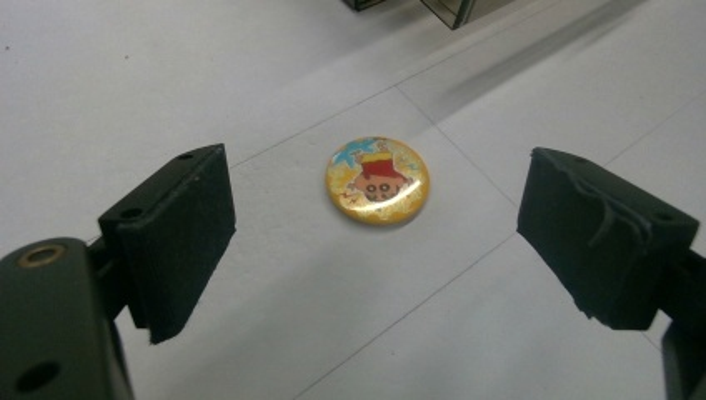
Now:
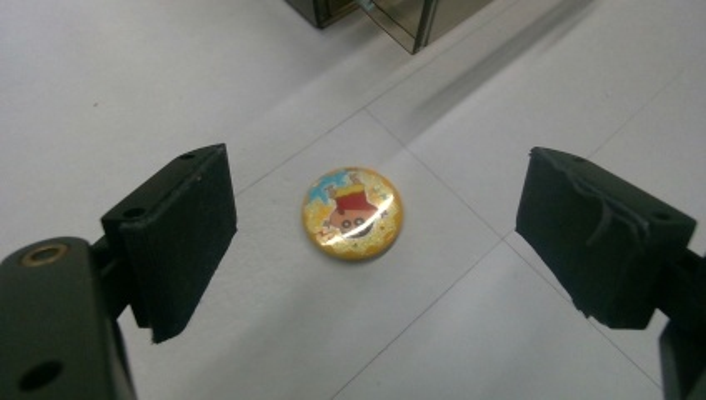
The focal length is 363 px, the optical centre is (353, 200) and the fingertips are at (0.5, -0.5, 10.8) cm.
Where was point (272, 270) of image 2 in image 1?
[289, 229]
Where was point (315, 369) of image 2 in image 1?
[327, 332]
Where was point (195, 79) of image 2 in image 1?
[228, 43]
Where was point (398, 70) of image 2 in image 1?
[431, 55]
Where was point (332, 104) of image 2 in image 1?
[363, 79]
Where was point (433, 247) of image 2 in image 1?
[459, 222]
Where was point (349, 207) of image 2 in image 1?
[376, 172]
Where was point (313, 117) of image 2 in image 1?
[344, 89]
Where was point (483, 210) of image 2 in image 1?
[512, 192]
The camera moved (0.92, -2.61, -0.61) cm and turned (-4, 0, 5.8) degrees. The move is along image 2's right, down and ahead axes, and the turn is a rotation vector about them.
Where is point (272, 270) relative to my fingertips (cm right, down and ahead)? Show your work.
Match in image 1: (289, 229)
Lens distortion: small
Corrected for the turn = (289, 229) rotated by (4, 0, -5.8) degrees = (291, 210)
Shift in y = 210 - 270 = -60 px
Pixels from centre = 210 - 200 = 10 px
Depth = (focal length * move down - pixels from centre * move ahead) / shift = (363 * (-2.61) - 10 * (-0.61)) / (-60) = (-947.43 - (-6.1)) / (-60) = -941.33 / (-60) = 15.7 cm
Right of the camera = (x - centre x) * depth / focal length = (272 - 353) * 15.7 / 363 = -3.5 cm
Down from the camera = (y - centre y) * depth / focal length = (270 - 200) * 15.7 / 363 = 3.0 cm
From the fingertips = (right, down, depth) - fingertips = (-3.5, 3.0, 15.7) - (0.5, -0.5, 10.8) = (-4.0, 3.5, 4.9) cm
Between the fingers? no
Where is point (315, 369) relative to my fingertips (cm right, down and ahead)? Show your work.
Match in image 1: (327, 332)
Lens distortion: small
Corrected for the turn = (327, 332) rotated by (4, 0, -5.8) degrees = (339, 306)
Shift in y = 306 - 369 = -63 px
Pixels from centre = 306 - 200 = 106 px
Depth = (focal length * move down - pixels from centre * move ahead) / shift = (363 * (-2.61) - 106 * (-0.61)) / (-63) = (-947.43 - (-64.66)) / (-63) = -882.77 / (-63) = 14.0 cm
Right of the camera = (x - centre x) * depth / focal length = (315 - 353) * 14.0 / 363 = -1.5 cm
Down from the camera = (y - centre y) * depth / focal length = (369 - 200) * 14.0 / 363 = 6.5 cm
From the fingertips = (right, down, depth) - fingertips = (-1.5, 6.5, 14.0) - (0.5, -0.5, 10.8) = (-2.0, 7.0, 3.2) cm
Between the fingers? no
